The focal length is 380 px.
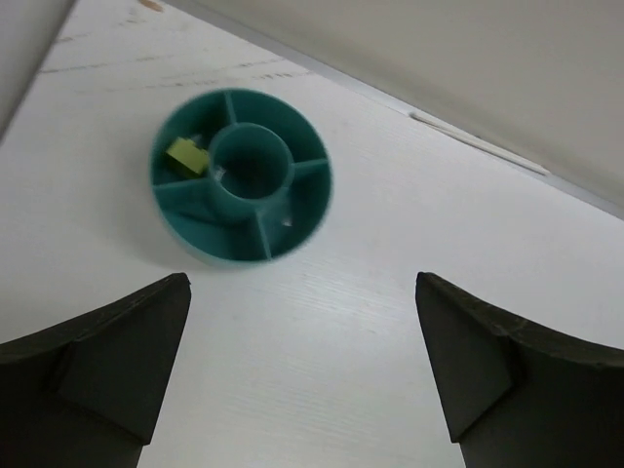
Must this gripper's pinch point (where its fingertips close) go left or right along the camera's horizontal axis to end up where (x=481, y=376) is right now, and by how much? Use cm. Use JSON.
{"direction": "right", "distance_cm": 4.6}

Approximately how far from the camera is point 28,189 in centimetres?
34.0

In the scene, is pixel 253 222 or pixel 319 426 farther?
pixel 319 426

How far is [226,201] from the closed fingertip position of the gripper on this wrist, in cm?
16.6

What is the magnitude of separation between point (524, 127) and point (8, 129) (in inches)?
22.96

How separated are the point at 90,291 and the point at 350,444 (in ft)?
0.974

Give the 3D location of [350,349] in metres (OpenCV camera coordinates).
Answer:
(0.039, 0.119, 0.412)

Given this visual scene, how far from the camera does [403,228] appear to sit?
1.505ft

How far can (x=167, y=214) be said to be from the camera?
340mm

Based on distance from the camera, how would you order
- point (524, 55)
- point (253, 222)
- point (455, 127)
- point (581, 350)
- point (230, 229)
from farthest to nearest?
point (455, 127) → point (524, 55) → point (230, 229) → point (253, 222) → point (581, 350)

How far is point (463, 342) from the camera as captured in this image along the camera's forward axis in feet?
0.336

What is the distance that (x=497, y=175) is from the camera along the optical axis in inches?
20.59

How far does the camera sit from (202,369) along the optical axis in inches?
14.20

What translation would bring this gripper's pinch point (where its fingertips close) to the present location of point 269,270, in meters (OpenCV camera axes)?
(-0.041, 0.016, 0.248)

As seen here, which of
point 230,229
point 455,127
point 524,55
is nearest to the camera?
point 230,229

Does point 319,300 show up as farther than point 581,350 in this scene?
Yes

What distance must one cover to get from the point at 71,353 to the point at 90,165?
1.109 feet

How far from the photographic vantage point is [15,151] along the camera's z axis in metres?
0.342

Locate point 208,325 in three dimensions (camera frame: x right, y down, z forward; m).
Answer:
(-0.103, 0.083, 0.369)

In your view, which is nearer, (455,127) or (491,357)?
(491,357)

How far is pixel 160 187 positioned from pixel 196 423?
0.720ft

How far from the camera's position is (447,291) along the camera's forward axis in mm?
118

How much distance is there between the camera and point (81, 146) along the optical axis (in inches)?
14.19

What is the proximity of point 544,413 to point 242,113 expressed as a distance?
13.17 inches

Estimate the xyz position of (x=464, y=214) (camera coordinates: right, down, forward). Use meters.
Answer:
(0.194, -0.033, 0.493)

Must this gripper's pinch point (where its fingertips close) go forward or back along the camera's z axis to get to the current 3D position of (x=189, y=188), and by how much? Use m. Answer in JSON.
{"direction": "forward", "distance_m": 0.157}

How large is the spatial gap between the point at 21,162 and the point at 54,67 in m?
0.099
